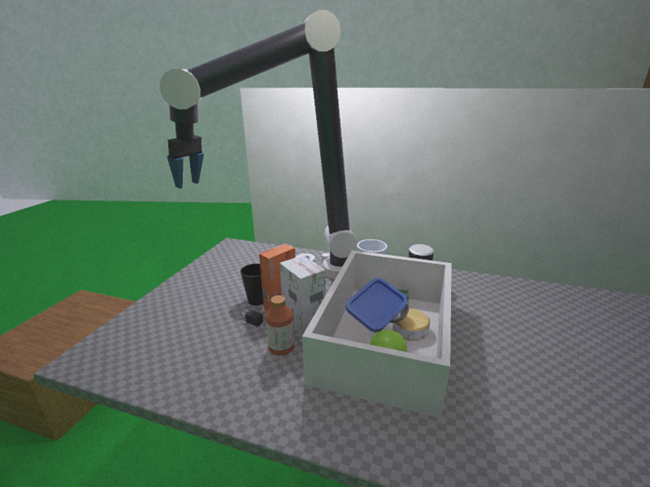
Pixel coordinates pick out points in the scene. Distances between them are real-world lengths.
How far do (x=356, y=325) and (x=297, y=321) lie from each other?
14.5cm

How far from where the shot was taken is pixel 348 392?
0.693 meters

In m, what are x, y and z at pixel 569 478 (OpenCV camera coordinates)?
(0.369, 0.355, 0.550)

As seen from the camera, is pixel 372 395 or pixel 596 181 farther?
pixel 596 181

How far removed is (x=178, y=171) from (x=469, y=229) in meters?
0.979

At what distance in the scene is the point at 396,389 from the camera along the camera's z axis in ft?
2.141

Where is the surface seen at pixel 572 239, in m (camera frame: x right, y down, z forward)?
(0.825, -0.012, 1.213)

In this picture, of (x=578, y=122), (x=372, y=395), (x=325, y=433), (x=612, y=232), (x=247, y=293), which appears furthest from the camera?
(x=612, y=232)

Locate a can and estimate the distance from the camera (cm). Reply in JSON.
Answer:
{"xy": [413, 325], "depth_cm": 82.7}

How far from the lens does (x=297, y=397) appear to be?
2.273 feet

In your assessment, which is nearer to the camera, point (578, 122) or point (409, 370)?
point (409, 370)

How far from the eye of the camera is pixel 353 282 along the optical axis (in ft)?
3.311

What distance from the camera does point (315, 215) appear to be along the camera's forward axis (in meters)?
1.480

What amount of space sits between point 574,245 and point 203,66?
124.4cm

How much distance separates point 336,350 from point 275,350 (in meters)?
0.191

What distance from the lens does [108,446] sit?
1526 mm

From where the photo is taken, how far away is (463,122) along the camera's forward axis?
1.175 m

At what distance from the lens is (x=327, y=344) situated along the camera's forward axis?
66.1 centimetres

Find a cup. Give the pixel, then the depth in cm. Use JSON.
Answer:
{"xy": [253, 283], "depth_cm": 93.3}

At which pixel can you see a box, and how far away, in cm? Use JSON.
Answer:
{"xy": [302, 289], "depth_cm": 80.0}

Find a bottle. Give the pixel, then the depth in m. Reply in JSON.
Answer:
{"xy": [279, 327], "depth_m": 0.765}
